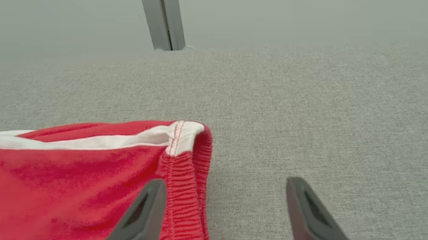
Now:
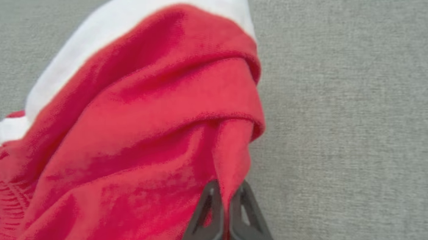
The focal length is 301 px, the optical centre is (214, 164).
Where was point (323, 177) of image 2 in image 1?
[278, 141]
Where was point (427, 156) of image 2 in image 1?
[335, 128]
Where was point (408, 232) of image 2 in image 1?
[331, 162]
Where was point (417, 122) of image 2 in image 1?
[327, 115]
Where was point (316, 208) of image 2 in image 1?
[276, 155]
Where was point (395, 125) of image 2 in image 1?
[315, 117]
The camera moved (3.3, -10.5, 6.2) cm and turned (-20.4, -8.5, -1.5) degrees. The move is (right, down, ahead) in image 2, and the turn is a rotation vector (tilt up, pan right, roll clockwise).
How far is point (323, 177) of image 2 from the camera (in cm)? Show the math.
In image 1: (278, 141)
Lens distortion: small
Corrected for the turn = (278, 141) rotated by (20.4, 8.5, 1.5) degrees = (338, 24)
Disparity in y = 24 - 177 = -153 px
Pixels from centre = 24 - 164 = -140 px
Depth = (focal length · move down - pixels from centre · move ahead) / disparity = (301 · (-10.5) - (-140) · 6.2) / (-153) = (-3160.5 - (-868)) / (-153) = -2292.5 / (-153) = 15.0 cm
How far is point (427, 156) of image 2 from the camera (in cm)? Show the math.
In image 1: (335, 128)
Lens distortion: small
Corrected for the turn = (335, 128) rotated by (20.4, 8.5, 1.5) degrees = (413, 5)
Disparity in y = 5 - 156 = -151 px
Pixels from centre = 5 - 164 = -159 px
Depth = (focal length · move down - pixels from centre · move ahead) / disparity = (301 · (-10.5) - (-159) · 6.2) / (-151) = (-3160.5 - (-985.8)) / (-151) = -2174.7 / (-151) = 14.4 cm
